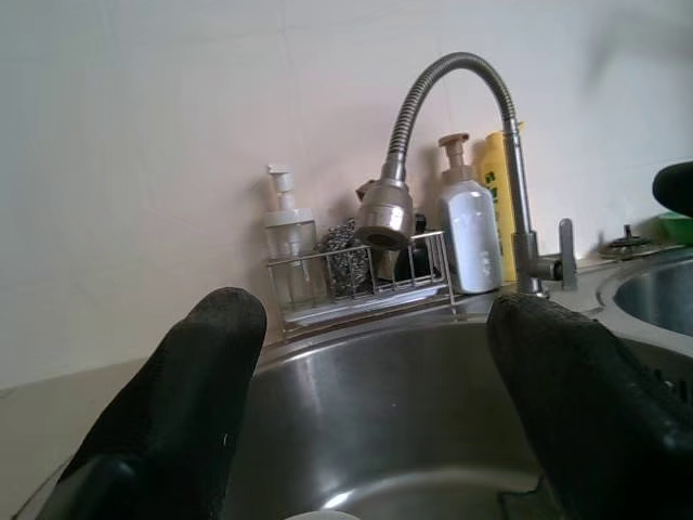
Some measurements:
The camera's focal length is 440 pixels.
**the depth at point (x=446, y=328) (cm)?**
Approx. 45.4 centimetres.

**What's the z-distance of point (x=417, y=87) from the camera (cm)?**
Approx. 34.7 centimetres.

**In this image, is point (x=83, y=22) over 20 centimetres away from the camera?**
Yes.

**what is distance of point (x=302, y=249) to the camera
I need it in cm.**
Approx. 49.5 centimetres.

